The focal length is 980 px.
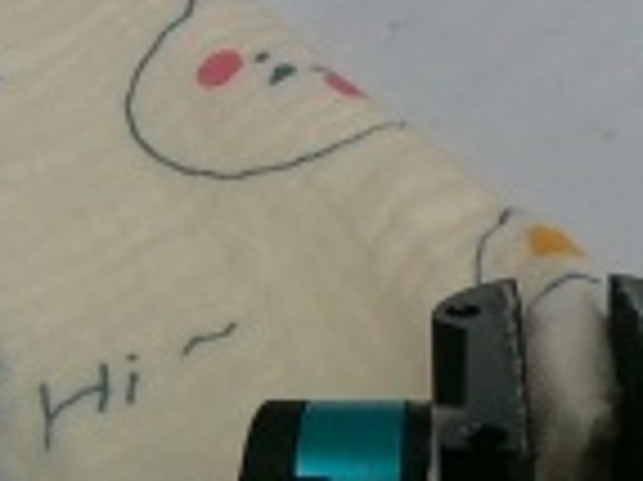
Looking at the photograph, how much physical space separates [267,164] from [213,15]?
0.043 metres

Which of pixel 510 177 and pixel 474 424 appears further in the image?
pixel 510 177

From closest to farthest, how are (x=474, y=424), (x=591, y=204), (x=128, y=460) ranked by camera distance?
(x=474, y=424) → (x=128, y=460) → (x=591, y=204)

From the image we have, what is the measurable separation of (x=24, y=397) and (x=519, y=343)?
0.214 ft

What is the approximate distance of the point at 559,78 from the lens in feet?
0.574

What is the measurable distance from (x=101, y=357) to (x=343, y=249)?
0.107ft

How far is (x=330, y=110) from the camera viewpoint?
136 mm

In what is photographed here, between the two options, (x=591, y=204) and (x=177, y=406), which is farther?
(x=591, y=204)

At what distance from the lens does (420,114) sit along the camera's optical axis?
0.581 ft

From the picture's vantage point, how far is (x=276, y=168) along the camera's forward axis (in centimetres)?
13.3

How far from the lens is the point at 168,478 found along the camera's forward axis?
0.361ft

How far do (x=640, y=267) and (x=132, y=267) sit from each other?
7.5 centimetres

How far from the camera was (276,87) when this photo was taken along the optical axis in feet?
0.472

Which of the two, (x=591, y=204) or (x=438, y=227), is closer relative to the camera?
(x=438, y=227)

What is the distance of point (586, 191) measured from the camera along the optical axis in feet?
0.521

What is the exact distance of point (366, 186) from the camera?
0.123m

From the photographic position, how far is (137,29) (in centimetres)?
17.2

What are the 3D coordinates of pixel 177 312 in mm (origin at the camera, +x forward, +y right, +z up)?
(124, -17, -9)

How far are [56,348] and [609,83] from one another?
0.341 ft

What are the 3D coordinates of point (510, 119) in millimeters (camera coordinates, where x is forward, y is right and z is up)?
(172, 34, 21)

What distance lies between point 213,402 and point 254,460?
0.034 metres

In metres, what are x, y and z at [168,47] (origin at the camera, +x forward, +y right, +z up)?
(0.164, -0.023, 0.030)

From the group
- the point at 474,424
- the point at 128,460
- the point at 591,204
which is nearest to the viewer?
the point at 474,424
